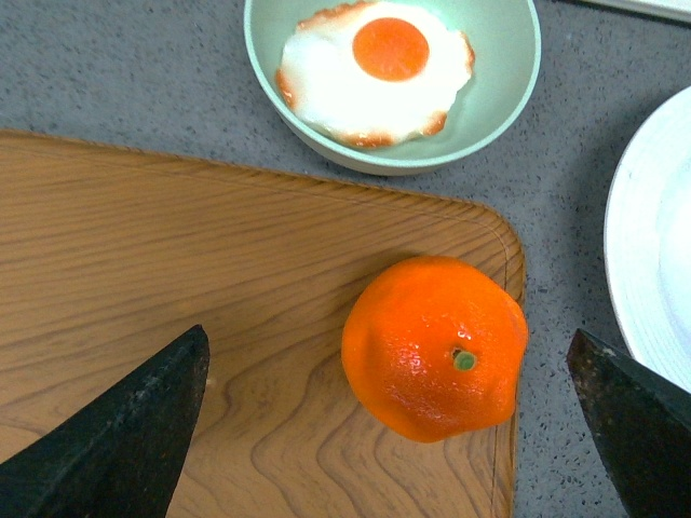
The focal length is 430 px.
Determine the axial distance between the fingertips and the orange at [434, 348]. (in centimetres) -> 3.9
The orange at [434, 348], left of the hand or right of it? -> right
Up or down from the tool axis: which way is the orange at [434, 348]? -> down
